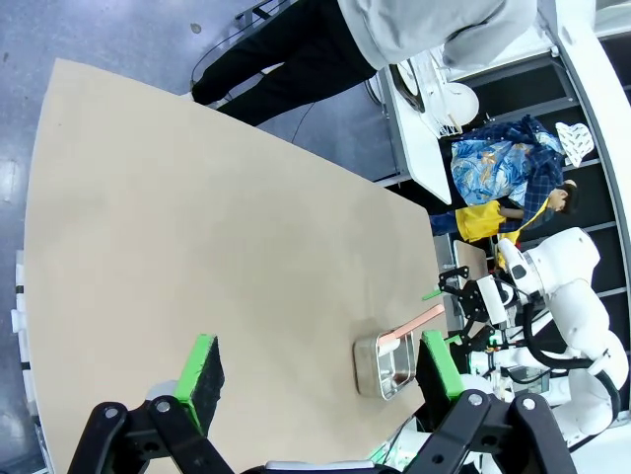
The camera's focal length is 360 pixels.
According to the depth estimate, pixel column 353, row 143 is two hundred eighty-eight centimetres from the camera.
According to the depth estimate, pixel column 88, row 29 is one hundred nine centimetres from the camera.
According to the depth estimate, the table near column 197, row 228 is forty-two centimetres from the camera.
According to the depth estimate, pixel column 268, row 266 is fifty-one centimetres from the camera.
